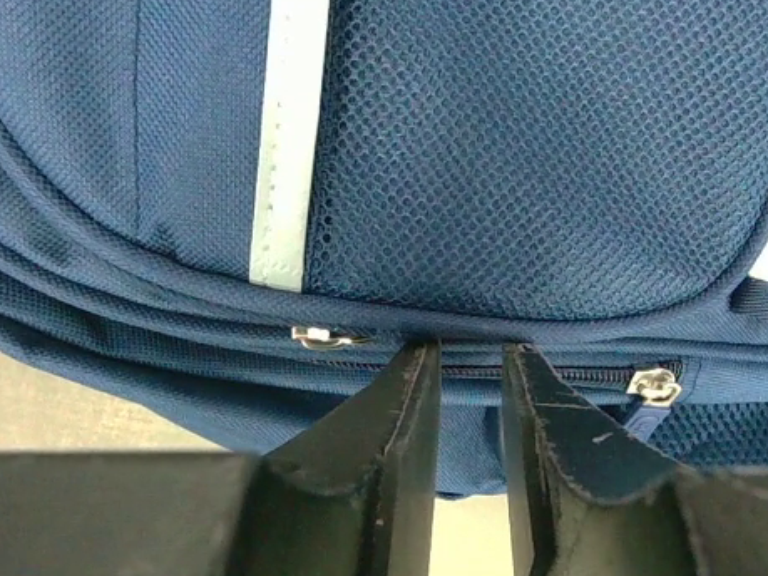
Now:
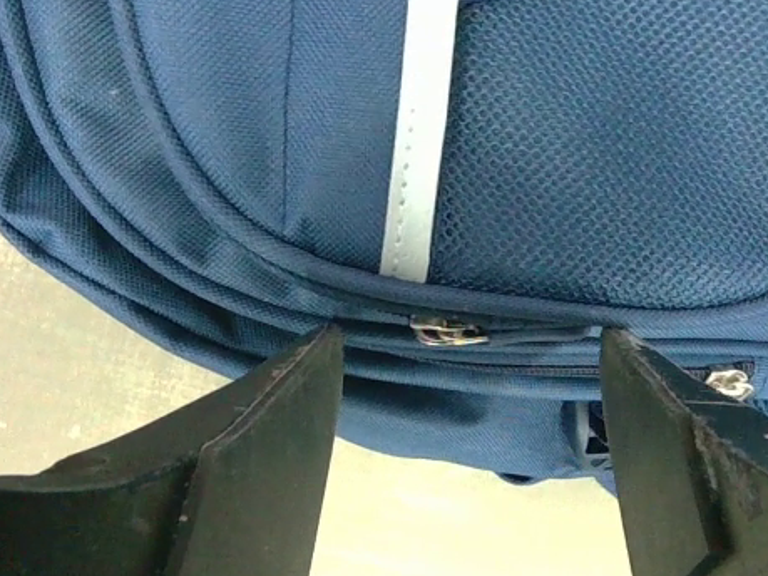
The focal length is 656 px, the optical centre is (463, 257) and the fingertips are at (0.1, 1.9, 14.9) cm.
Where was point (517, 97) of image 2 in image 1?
[406, 87]
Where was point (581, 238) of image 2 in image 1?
[474, 245]
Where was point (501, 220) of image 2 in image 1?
[387, 224]
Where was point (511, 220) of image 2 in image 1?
[397, 224]
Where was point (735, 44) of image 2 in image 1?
[657, 30]
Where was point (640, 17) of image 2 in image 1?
out of view
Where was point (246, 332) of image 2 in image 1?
[119, 336]
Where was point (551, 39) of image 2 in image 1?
[447, 20]
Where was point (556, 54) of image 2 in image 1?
[452, 38]
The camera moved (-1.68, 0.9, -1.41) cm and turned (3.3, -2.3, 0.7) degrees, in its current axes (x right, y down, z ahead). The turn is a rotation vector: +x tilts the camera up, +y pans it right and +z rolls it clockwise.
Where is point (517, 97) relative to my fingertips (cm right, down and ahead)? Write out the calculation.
In image 1: (406, 87)
Lens distortion: small
Corrected for the turn = (406, 87) rotated by (-3.3, 2.3, -0.7) degrees = (431, 128)
Disparity in x = 431 - 517 = -86 px
Pixels from centre = 431 - 463 = -32 px
Depth = (focal length * move right - pixels from centre * move ahead) / disparity = (656 * (-1.68) - (-32) * (-1.41)) / (-86) = (-1102.08 - 45.12) / (-86) = -1147.2 / (-86) = 13.3 cm
Right of the camera = (x - centre x) * depth / focal length = (517 - 463) * 13.3 / 656 = 1.1 cm
Down from the camera = (y - centre y) * depth / focal length = (97 - 257) * 13.3 / 656 = -3.2 cm
Offset = (right, down, depth) - fingertips = (1.1, -3.2, 13.3) - (0.1, 1.9, 14.9) = (1.0, -5.1, -1.6) cm
Is that point where the fingertips would close? no
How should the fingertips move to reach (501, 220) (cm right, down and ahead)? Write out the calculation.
In image 1: (387, 224)
Lens distortion: small
Corrected for the turn = (387, 224) rotated by (-3.3, 2.3, -0.7) degrees = (413, 263)
Disparity in x = 413 - 501 = -88 px
Pixels from centre = 413 - 463 = -50 px
Depth = (focal length * move right - pixels from centre * move ahead) / disparity = (656 * (-1.68) - (-50) * (-1.41)) / (-88) = (-1102.08 - 70.5) / (-88) = -1172.58 / (-88) = 13.3 cm
Right of the camera = (x - centre x) * depth / focal length = (501 - 463) * 13.3 / 656 = 0.8 cm
Down from the camera = (y - centre y) * depth / focal length = (220 - 257) * 13.3 / 656 = -0.8 cm
Offset = (right, down, depth) - fingertips = (0.8, -0.8, 13.3) - (0.1, 1.9, 14.9) = (0.7, -2.7, -1.6) cm
Is that point where the fingertips would close? no
